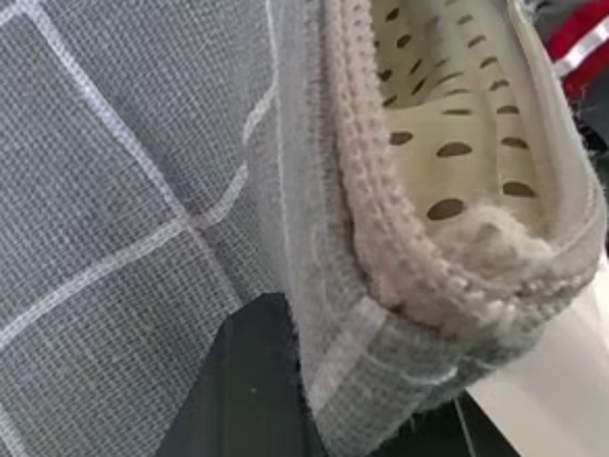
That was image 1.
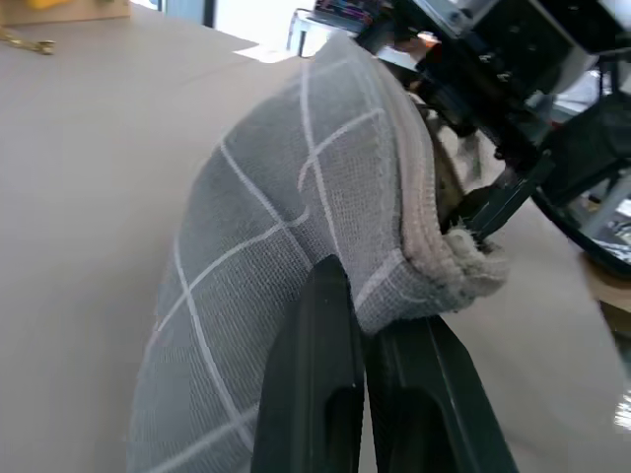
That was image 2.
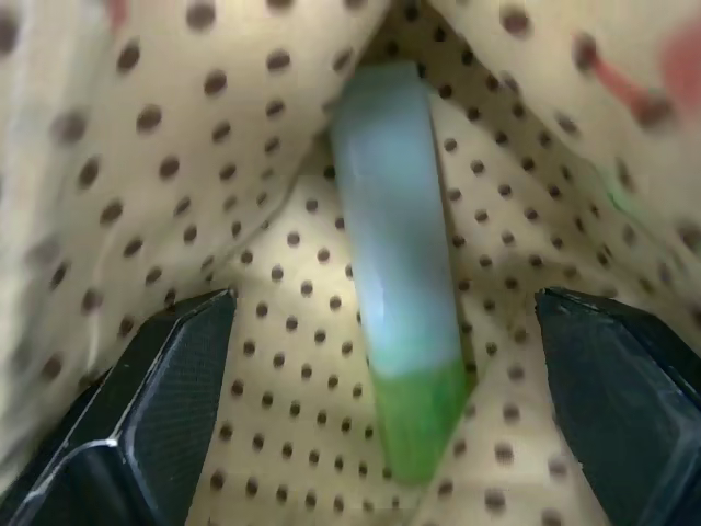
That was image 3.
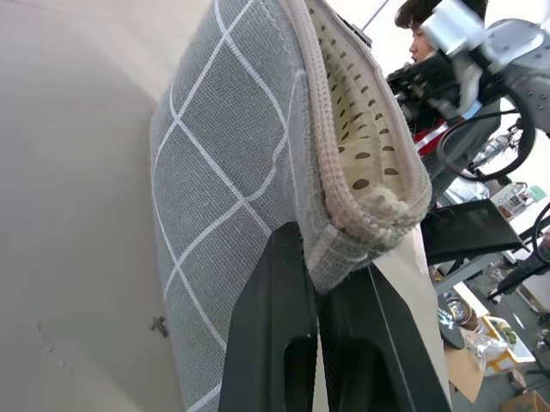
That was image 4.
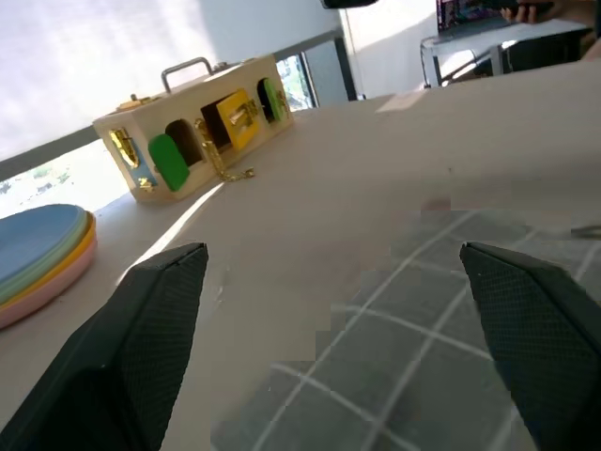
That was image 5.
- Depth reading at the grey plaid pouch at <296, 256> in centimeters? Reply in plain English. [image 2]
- The camera is separated from the grey plaid pouch at <296, 256> by 9.6cm.
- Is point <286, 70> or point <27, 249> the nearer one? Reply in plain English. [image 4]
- Between point <27, 249> and point <286, 70>, the nearer to the camera turns out to be point <286, 70>.
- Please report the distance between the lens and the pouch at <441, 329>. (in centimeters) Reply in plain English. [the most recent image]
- The range from the camera to the pouch at <441, 329> is 20.4cm.
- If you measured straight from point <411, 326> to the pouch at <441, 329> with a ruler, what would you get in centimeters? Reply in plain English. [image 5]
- The distance from point <411, 326> to the pouch at <441, 329> is 1.6cm.
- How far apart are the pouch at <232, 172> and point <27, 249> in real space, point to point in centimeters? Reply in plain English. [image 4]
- The pouch at <232, 172> and point <27, 249> sit about 8.6cm from each other.
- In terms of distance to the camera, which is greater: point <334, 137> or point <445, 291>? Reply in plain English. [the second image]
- As for point <334, 137> and point <445, 291>, the farther away is point <334, 137>.
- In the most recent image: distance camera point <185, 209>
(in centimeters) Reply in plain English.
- Point <185, 209> has a depth from the camera of 52.2cm.
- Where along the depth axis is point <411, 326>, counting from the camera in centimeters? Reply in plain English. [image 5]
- The z-distance from the camera to point <411, 326> is 21.2cm.
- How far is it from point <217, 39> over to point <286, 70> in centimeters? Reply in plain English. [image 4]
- From point <217, 39> to point <286, 70> it is 3.9cm.
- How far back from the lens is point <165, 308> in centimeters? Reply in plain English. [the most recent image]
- The range from the camera to point <165, 308> is 7.4cm.
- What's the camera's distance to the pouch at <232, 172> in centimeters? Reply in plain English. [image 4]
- From the lens, the pouch at <232, 172> is about 11.9cm away.
